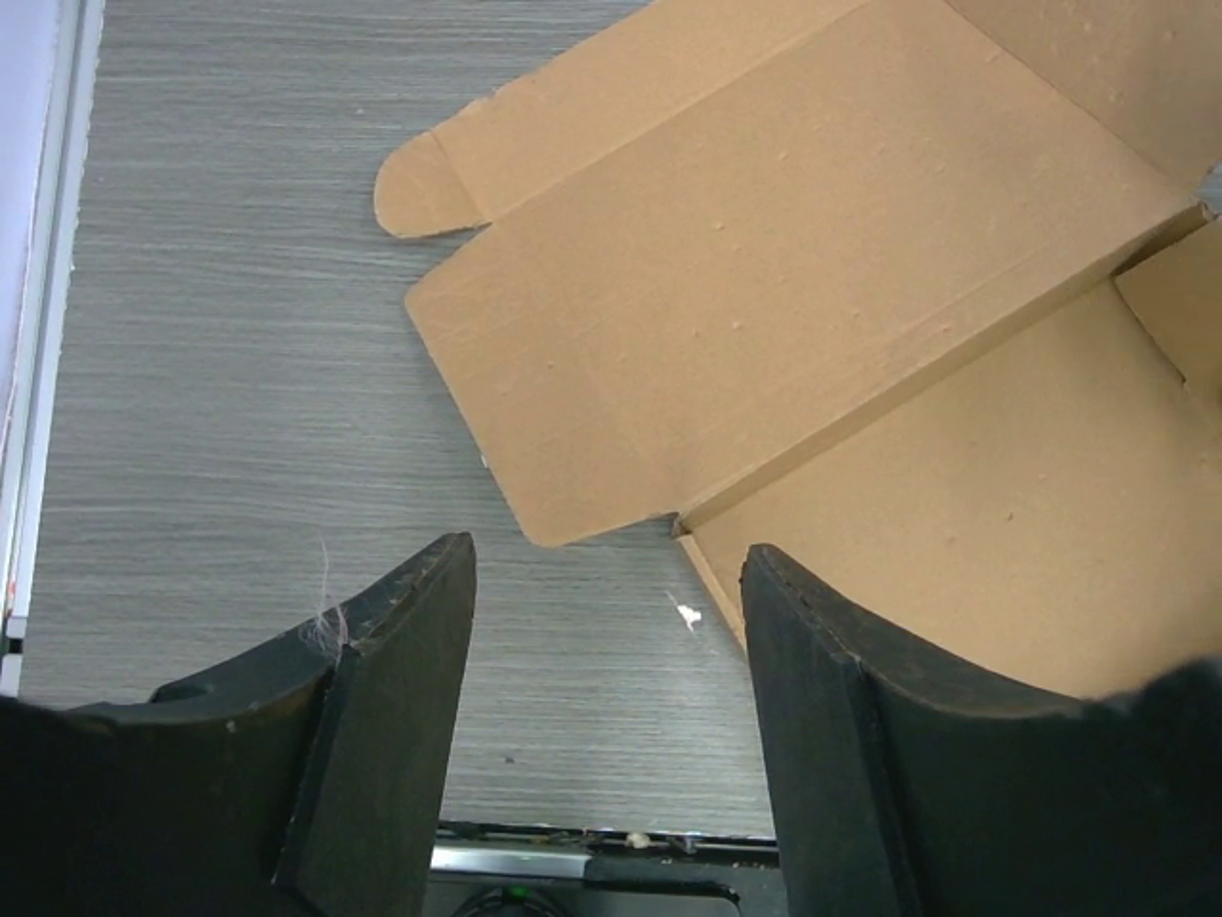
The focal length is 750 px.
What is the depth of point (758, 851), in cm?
33.8
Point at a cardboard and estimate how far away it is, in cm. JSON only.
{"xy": [787, 237], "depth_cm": 36.7}
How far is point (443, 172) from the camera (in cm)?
37.7
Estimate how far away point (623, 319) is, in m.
0.365
